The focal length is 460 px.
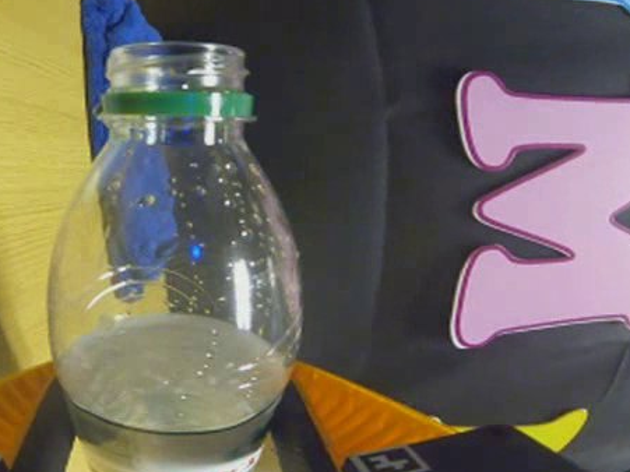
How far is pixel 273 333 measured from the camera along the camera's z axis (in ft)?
0.351

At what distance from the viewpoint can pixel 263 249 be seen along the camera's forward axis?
0.334 feet

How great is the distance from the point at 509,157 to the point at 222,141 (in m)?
0.521

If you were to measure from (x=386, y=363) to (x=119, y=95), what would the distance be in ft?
1.865

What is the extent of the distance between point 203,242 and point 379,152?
504mm

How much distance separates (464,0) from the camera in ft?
1.707

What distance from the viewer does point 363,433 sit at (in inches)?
4.12

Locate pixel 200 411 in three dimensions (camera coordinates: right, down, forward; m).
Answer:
(-0.025, 0.047, 0.100)

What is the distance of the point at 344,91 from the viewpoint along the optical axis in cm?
56.8

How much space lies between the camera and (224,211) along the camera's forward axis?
95mm

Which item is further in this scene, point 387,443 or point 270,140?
point 270,140

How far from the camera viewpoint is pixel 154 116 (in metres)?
0.088

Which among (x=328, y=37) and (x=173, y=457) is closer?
(x=173, y=457)

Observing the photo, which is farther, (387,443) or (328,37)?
(328,37)

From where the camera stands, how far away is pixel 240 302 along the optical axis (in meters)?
0.098

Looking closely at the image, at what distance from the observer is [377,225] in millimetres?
580

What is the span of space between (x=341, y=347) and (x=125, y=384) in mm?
529

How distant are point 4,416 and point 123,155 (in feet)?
0.262

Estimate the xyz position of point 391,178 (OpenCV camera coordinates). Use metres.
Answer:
(0.099, -0.081, 0.572)

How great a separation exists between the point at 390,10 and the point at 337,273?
39.4 centimetres

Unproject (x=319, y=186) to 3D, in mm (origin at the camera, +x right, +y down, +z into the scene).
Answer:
(7, -72, 591)
